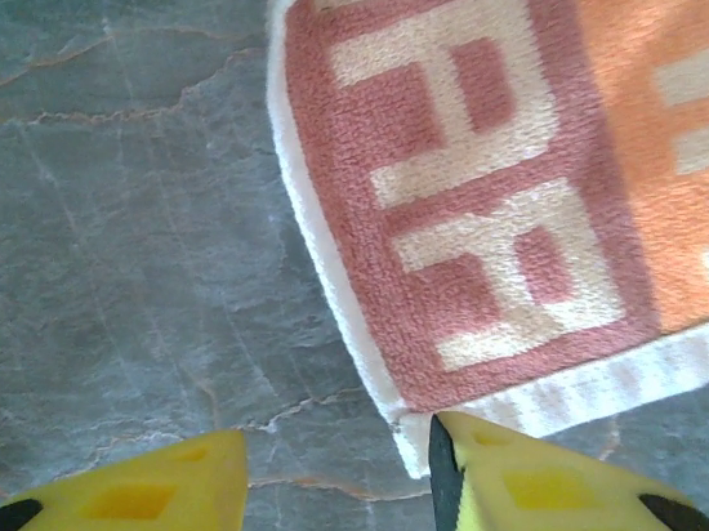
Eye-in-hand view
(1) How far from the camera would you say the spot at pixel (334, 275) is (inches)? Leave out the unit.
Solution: 4.5
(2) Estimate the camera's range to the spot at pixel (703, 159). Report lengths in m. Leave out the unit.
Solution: 0.113
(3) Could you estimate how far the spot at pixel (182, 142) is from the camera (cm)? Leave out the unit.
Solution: 10.7
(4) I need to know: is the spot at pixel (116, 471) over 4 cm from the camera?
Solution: yep
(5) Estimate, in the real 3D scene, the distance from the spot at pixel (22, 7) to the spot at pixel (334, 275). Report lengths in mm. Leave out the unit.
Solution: 87
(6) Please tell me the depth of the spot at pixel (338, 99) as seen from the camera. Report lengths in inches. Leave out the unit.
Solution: 4.2
